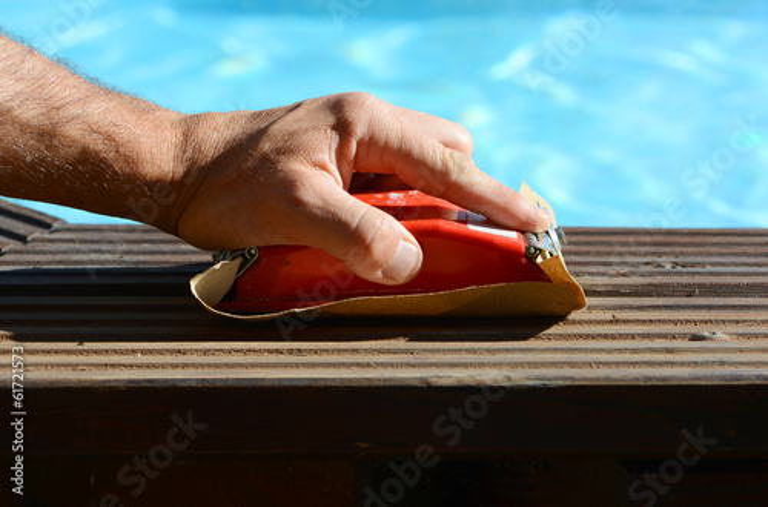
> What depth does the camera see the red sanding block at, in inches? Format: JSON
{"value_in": 22.8}
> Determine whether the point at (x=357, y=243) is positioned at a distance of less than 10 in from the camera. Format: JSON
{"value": false}
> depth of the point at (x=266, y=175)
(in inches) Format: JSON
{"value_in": 22.6}
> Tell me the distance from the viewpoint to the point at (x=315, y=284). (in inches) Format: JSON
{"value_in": 22.8}
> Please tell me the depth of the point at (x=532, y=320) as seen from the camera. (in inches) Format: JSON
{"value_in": 22.8}
